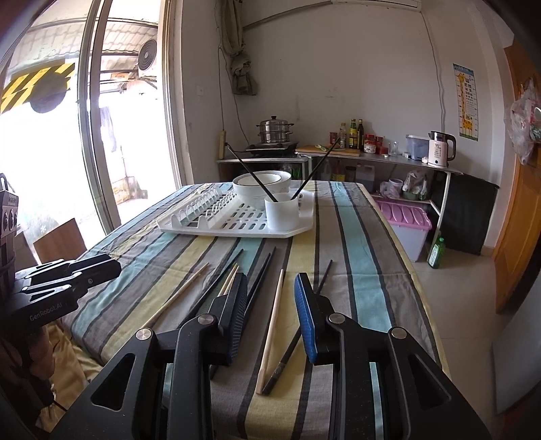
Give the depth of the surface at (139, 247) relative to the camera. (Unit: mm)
I'd say 412 mm.

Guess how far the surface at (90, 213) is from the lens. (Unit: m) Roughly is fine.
Roughly 0.87 m.

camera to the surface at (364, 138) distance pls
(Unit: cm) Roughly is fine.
Somewhere near 146 cm.

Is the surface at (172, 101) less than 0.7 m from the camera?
No

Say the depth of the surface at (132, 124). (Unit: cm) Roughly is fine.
The depth is 233 cm.

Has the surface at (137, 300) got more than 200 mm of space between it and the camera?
Yes

